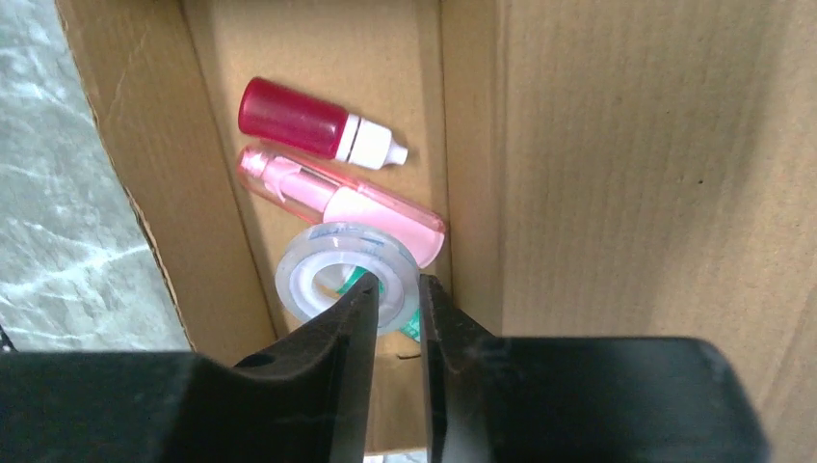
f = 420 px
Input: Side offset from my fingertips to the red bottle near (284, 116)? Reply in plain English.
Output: From here, 3.9 centimetres left.
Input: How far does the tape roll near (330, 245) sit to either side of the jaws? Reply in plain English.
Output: Probably 2.4 centimetres left.
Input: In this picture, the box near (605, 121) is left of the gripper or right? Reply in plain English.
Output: Right!
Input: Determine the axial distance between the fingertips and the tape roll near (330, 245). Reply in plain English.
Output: Around 0.9 centimetres forward.
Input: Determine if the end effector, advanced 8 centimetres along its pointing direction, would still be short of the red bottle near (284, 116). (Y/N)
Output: N
